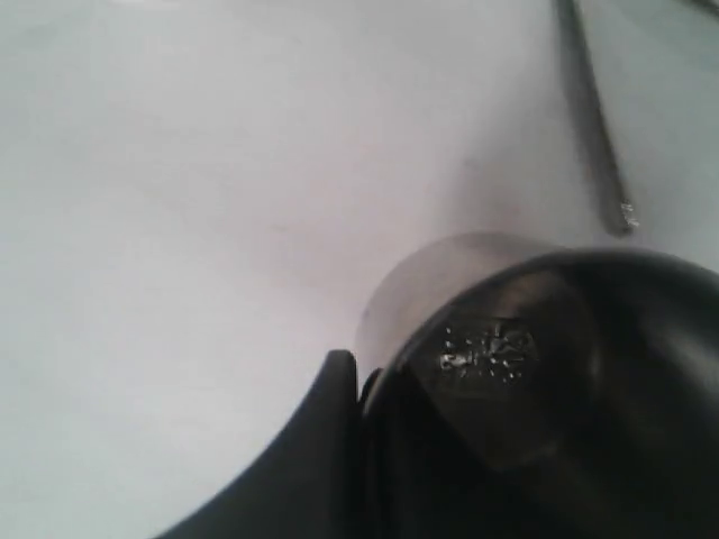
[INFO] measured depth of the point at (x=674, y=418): 6 in
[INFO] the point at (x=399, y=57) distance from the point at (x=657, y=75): 4 in
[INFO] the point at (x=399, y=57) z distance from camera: 8 in
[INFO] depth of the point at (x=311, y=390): 4 in
